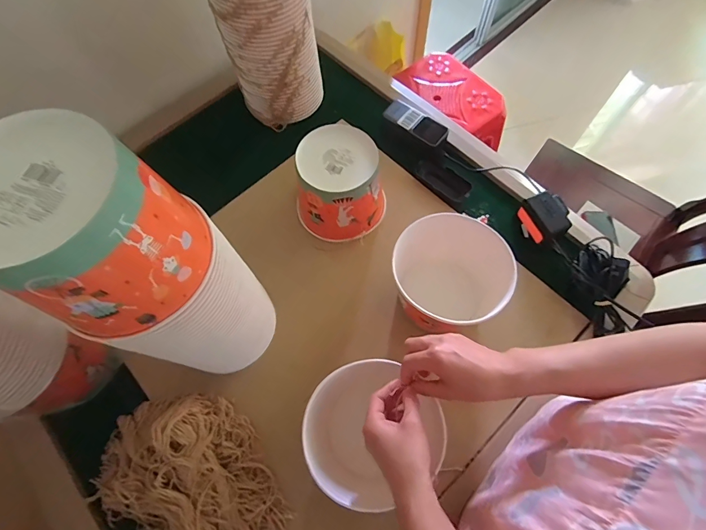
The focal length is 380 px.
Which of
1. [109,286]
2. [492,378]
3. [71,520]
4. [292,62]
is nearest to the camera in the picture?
[109,286]

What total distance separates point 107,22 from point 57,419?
2.456 ft

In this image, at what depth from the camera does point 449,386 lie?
41.4 centimetres

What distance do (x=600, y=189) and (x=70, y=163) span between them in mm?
1267

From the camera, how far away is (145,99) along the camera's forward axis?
0.832 m

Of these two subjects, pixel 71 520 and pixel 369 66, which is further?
pixel 369 66

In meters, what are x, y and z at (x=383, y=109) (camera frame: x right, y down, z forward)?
(0.065, -0.337, 0.816)

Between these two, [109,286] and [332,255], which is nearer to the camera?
[109,286]

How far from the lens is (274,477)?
1.780 ft

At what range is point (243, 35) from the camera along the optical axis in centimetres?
62.4

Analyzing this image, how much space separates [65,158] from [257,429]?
0.445 metres

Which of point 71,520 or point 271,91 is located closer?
point 71,520

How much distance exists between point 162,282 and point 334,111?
24.97 inches

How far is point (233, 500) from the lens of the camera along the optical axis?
503 millimetres

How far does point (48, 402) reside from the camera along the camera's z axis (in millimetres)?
544

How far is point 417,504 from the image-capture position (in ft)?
1.138

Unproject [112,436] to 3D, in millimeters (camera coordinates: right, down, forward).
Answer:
(-363, 260, 570)

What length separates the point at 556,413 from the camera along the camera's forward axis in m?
0.430

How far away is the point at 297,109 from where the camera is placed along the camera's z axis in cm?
77.1

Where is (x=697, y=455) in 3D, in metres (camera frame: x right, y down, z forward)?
(0.224, 0.124, 0.245)

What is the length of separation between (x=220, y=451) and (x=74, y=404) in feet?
0.814

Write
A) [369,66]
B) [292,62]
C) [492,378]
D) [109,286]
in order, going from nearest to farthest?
[109,286]
[492,378]
[292,62]
[369,66]

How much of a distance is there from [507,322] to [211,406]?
1.575 feet
